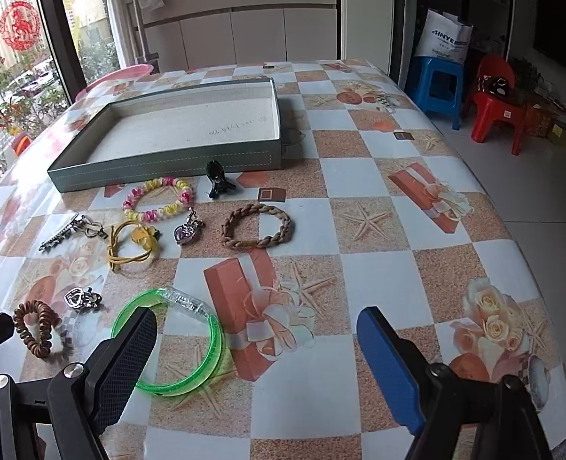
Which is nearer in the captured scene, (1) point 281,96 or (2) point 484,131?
(1) point 281,96

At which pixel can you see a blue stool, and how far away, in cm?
[439,89], 146.2 cm

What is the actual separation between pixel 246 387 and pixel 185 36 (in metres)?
1.721

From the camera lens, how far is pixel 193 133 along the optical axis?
354 mm

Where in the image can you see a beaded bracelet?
[159,198]

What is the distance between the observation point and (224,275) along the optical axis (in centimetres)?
21.1

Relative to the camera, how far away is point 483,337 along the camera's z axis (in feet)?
0.537

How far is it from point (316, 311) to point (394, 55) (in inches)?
63.37

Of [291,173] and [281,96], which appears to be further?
[281,96]

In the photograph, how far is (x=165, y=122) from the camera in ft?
1.271

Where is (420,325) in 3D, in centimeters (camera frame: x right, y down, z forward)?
(9.7, 6.5, 17.7)

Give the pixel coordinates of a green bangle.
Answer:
(169,341)

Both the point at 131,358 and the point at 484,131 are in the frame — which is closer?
the point at 131,358

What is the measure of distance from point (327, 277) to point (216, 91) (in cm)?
36.1

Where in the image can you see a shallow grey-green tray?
[169, 169]

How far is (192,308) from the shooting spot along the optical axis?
18.4 cm

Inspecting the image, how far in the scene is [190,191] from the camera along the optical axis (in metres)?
0.270

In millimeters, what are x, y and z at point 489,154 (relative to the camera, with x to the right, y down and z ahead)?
(1278, -461, 1397)

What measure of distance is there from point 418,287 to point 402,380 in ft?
0.458

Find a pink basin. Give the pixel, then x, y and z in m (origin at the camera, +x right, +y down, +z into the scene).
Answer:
(137,70), at (-0.692, -0.790, 1.126)

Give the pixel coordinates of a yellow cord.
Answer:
[133,245]

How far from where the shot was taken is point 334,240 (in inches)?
9.15

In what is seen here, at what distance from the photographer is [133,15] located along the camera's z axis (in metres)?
1.133
